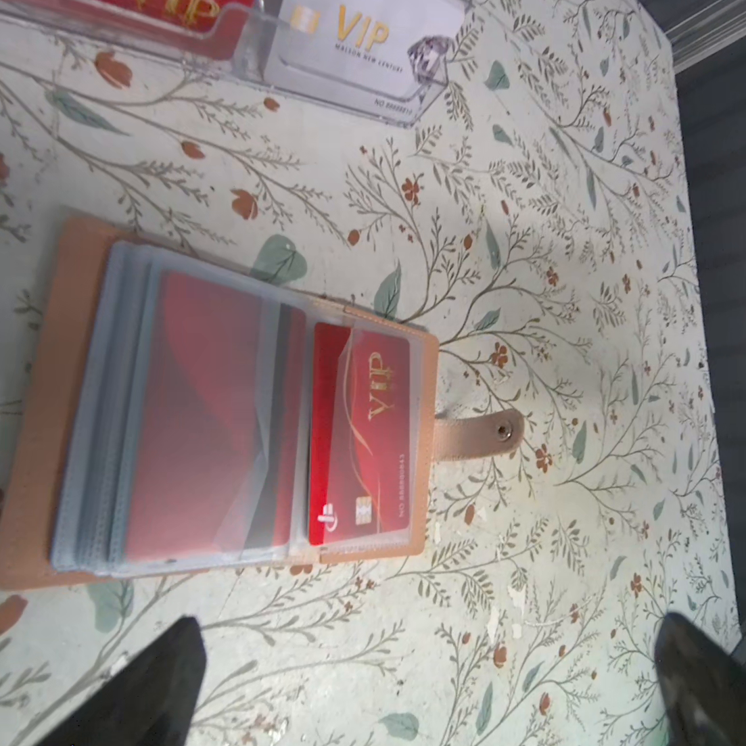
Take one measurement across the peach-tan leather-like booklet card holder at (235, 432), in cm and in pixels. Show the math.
True span ~ 15.8 cm
Opposite edges: (25, 400), (431, 463)
Span in the image = sqrt((431 - 25)**2 + (463 - 400)**2) = 411 px
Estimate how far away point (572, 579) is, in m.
0.323
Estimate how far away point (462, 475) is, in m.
0.259
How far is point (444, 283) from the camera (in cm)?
26.3
